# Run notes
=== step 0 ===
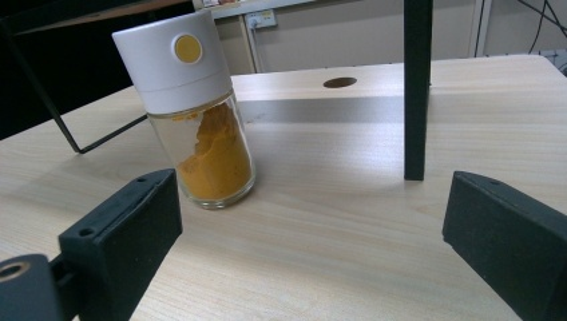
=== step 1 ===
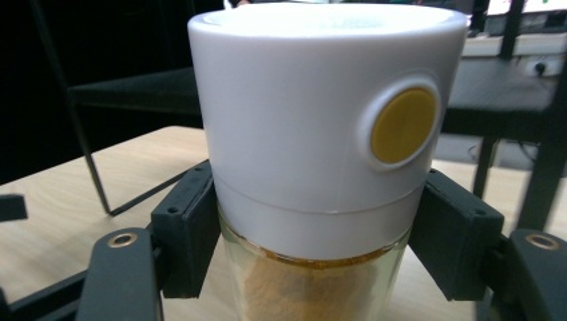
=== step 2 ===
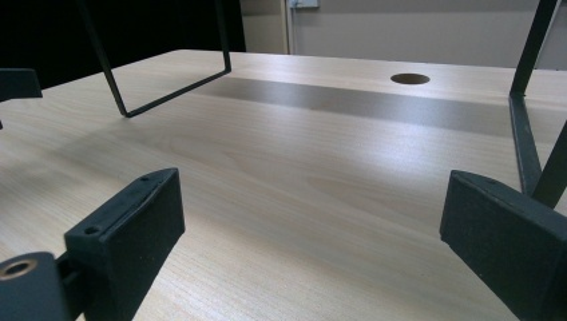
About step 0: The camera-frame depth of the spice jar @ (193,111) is 6.3 inches.
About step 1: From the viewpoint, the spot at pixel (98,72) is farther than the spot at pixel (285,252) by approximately 45.2 inches.
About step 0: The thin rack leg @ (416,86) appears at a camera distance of 6.0 inches.
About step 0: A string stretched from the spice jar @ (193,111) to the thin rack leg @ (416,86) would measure 4.7 inches.
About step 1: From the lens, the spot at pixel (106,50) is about 49.1 inches away.
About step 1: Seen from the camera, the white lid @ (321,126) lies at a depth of 2.0 inches.
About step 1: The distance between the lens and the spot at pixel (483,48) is 45.4 inches.
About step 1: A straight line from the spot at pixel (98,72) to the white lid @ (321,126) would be 57.0 inches long.
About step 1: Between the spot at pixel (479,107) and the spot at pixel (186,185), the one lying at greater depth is the spot at pixel (479,107).
